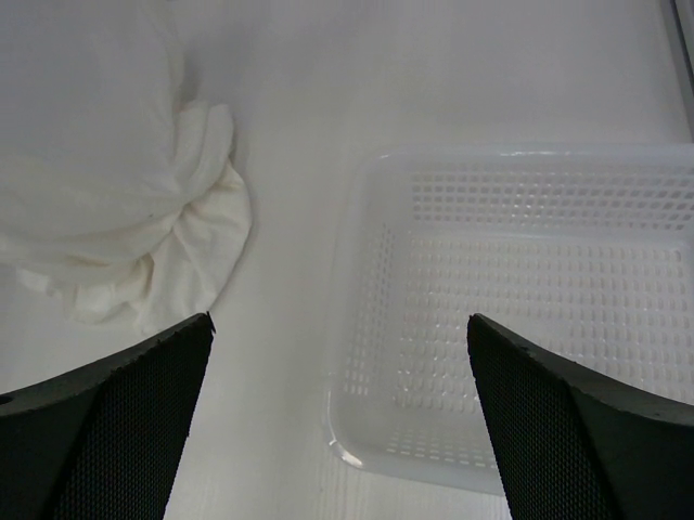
**Say how far the white perforated basket at (542, 184) is from the surface at (516, 317).
[A] 7.9 centimeters
[B] 20.2 centimeters
[C] 4.9 centimeters
[D] 12.6 centimeters**
D

**Find which of the surface at (380, 100) and the surface at (516, 317) lies farther from the camera.
[A] the surface at (516, 317)
[B] the surface at (380, 100)**
B

**Identify whichever of the surface at (458, 142) and the white perforated basket at (542, 184) lies farther from the camera.
[A] the white perforated basket at (542, 184)
[B] the surface at (458, 142)**
B

**Tell me the distance from the viewpoint to the surface at (491, 151).
[A] 18.6 centimeters
[B] 35.6 centimeters**
B

**Roughly how much farther back than the surface at (344, 455) is the surface at (648, 308)?
[A] 8.9 centimeters
[B] 1.9 centimeters
[C] 4.1 centimeters**
A

